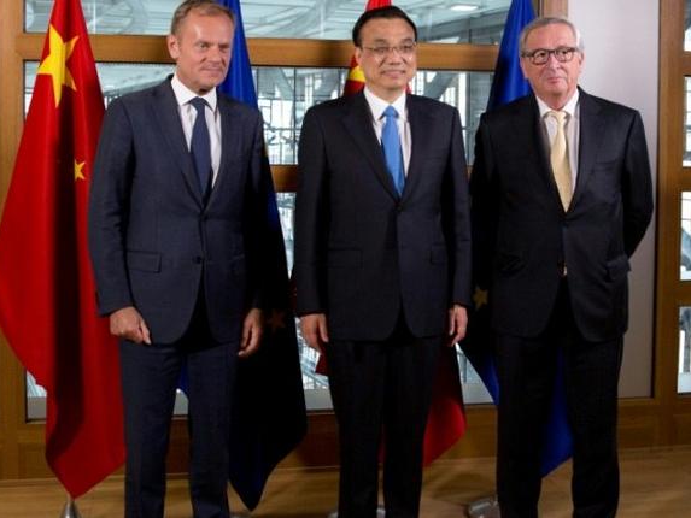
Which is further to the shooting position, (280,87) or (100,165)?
(280,87)

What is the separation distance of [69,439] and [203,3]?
1477mm

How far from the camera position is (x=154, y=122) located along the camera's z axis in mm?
2964

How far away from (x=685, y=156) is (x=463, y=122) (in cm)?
92

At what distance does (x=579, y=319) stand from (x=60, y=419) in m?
1.67

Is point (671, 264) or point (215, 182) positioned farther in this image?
point (671, 264)

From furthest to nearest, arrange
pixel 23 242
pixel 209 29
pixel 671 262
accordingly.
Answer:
pixel 671 262, pixel 23 242, pixel 209 29

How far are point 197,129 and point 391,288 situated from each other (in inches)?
26.6

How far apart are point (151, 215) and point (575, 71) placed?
1.23 m

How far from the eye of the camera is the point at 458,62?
13.2ft

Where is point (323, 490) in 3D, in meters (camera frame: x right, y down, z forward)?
(-0.08, 0.81, 3.89)

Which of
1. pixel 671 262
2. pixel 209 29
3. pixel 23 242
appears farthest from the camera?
pixel 671 262

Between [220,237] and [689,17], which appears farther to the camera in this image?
[689,17]

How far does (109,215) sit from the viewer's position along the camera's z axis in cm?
291

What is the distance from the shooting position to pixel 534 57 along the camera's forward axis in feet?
10.1

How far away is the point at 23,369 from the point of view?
3.87 metres

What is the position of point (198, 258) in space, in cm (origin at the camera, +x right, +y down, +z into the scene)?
(-39, 0, 295)

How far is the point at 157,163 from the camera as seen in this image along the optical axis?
2.94 meters

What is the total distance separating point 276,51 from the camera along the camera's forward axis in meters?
3.93

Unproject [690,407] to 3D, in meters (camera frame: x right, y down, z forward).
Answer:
(1.36, 0.59, 4.34)

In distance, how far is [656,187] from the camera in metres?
4.21

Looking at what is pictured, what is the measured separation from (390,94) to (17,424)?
184 cm

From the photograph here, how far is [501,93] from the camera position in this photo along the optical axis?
12.2 ft
